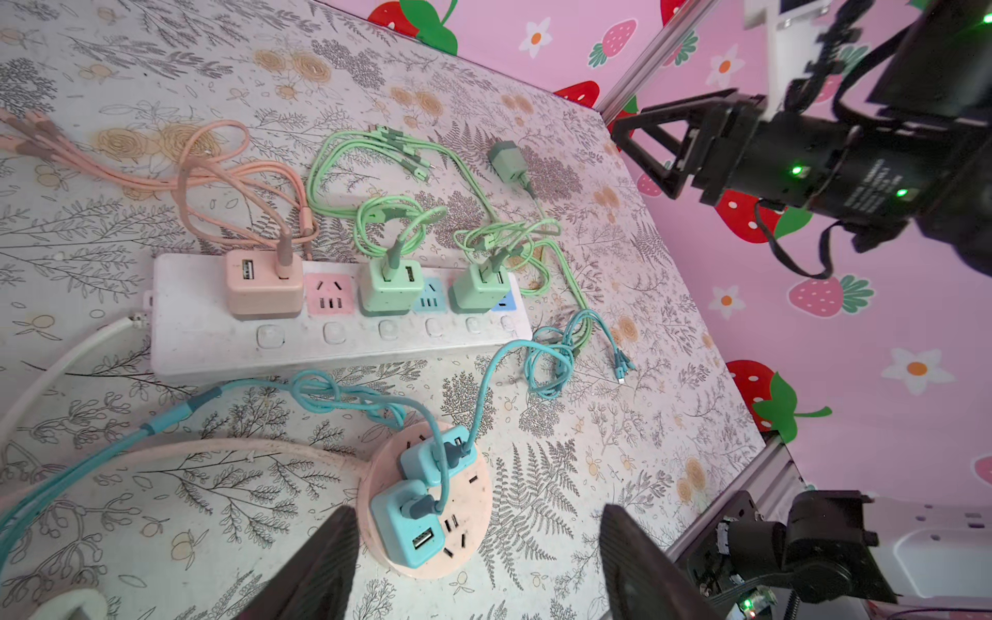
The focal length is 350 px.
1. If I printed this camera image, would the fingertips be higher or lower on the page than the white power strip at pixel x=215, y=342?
lower
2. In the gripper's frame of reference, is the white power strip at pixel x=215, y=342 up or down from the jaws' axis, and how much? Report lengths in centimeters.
down 2.1 cm
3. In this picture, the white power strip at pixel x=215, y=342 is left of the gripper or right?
left
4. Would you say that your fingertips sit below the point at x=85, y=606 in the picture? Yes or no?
no
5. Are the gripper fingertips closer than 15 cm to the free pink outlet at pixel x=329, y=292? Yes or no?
no
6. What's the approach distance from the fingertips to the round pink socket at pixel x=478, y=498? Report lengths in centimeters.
about 12.7 cm
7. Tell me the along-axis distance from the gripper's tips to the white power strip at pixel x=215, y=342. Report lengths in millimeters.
about 136 mm
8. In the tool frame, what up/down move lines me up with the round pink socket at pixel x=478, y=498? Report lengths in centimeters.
down 15.0 cm
